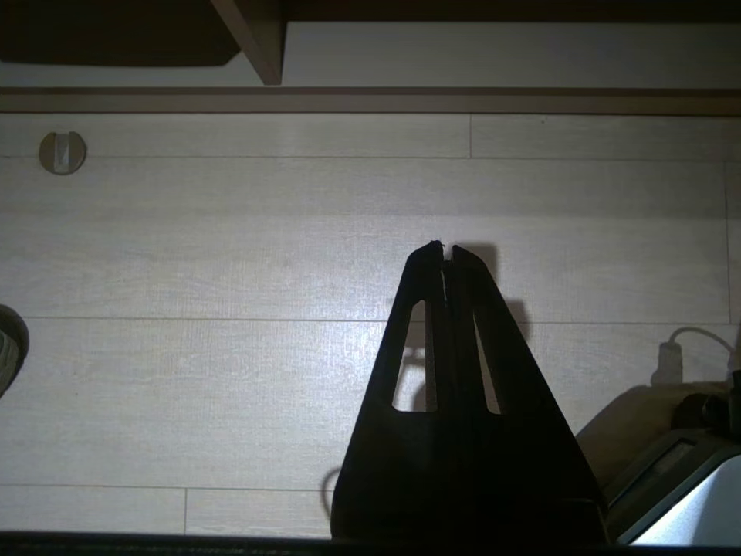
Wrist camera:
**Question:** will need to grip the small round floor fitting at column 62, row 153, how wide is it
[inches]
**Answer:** Around 2.3 inches across.

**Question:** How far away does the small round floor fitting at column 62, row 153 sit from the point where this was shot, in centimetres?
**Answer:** Somewhere near 60.9 centimetres.

